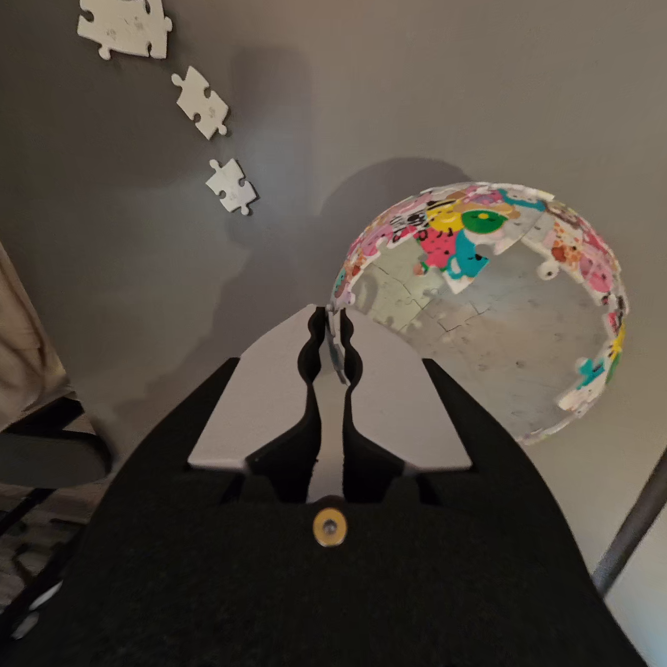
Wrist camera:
Quick one: depth of the half-built ball near 487,310? Answer: Roughly 99mm.
Quick one: depth of the grey table near 469,90? Answer: Roughly 162mm.
Quick one: depth of the spot at pixel 473,0? Answer: Roughly 147mm.
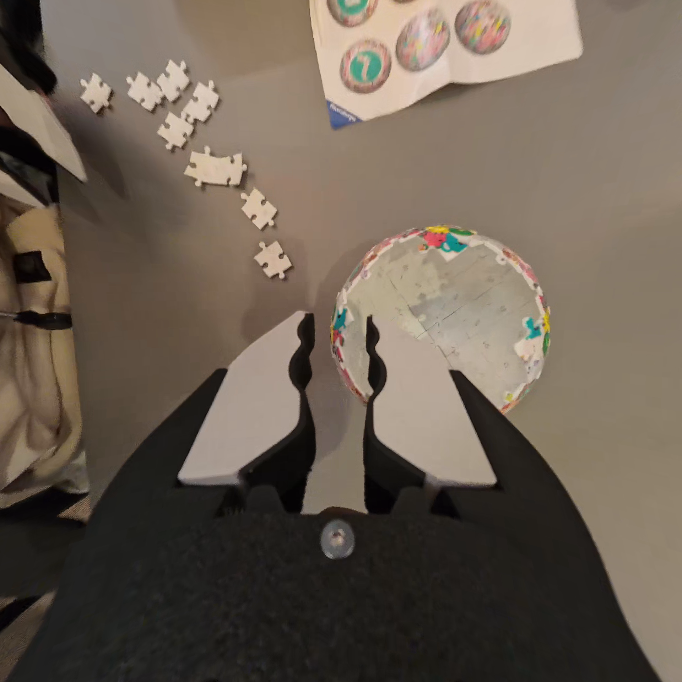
Quick one: depth of the folded instruction sheet near 443,55? Answer: Roughly 236mm.
Quick one: depth of the ball near 454,306? Answer: Roughly 140mm.
Quick one: depth of the spot at pixel 469,112? Answer: Roughly 244mm.
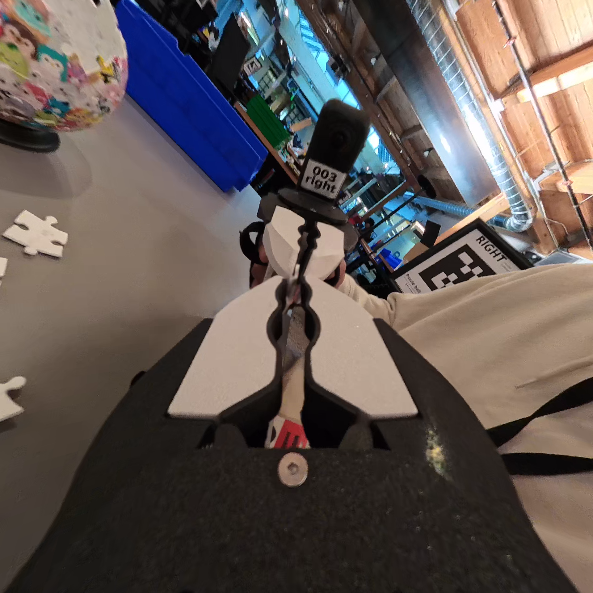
Quick one: depth of the blue bin near 192,96? Answer: Roughly 419mm.
Quick one: depth of the puzzle ball near 54,60? Answer: Roughly 156mm.
Quick one: depth of the spot at pixel 589,24? Answer: Roughly 2251mm.
